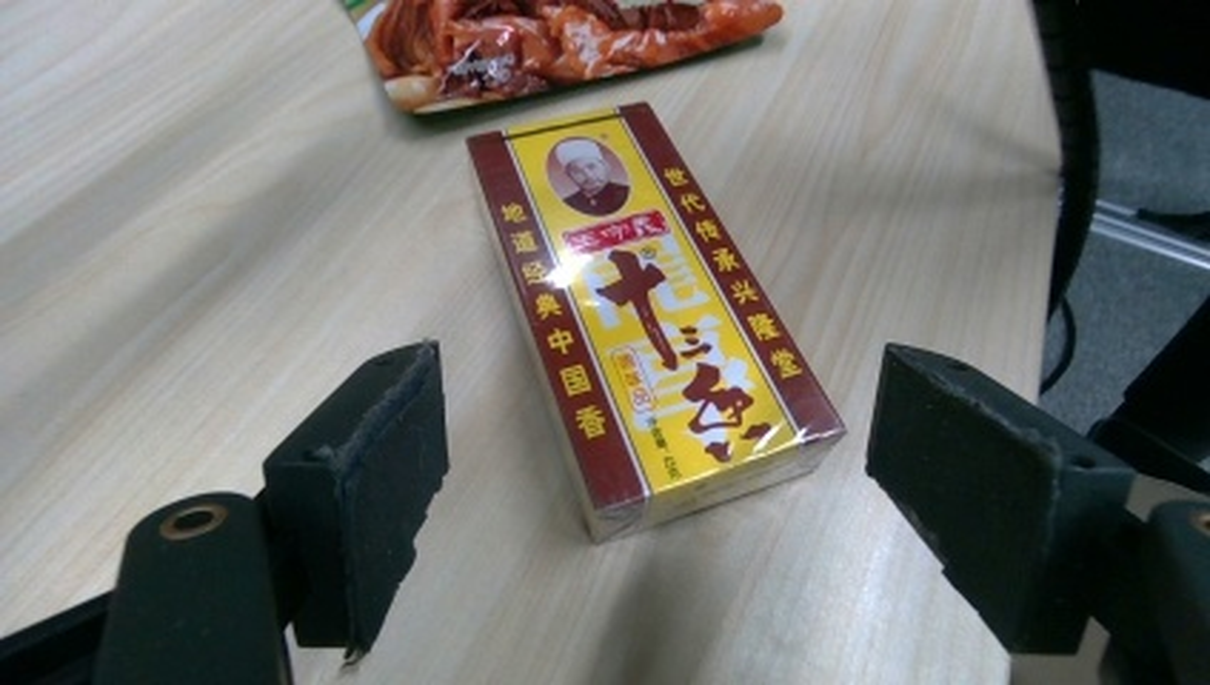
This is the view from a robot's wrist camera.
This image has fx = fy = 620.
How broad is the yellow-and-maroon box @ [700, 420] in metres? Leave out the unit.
0.058
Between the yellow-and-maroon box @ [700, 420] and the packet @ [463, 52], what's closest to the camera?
yellow-and-maroon box
